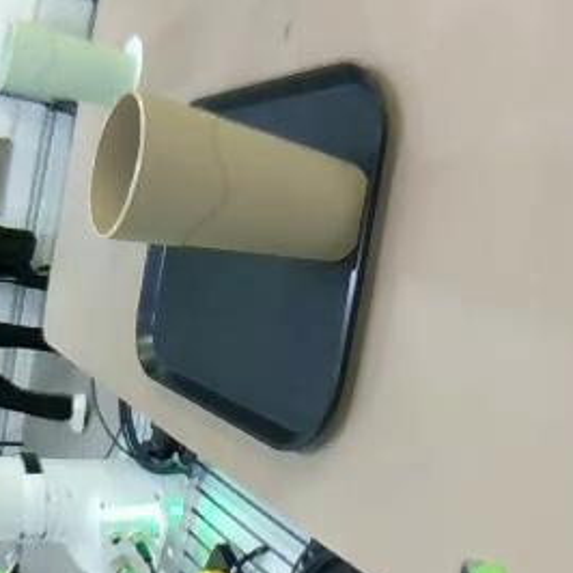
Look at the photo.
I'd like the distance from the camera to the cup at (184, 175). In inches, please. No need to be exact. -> About 16 inches from the camera.
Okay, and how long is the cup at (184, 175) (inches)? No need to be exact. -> Roughly 6 inches.
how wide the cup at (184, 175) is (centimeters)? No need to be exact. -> Around 7 centimeters, I'd say.
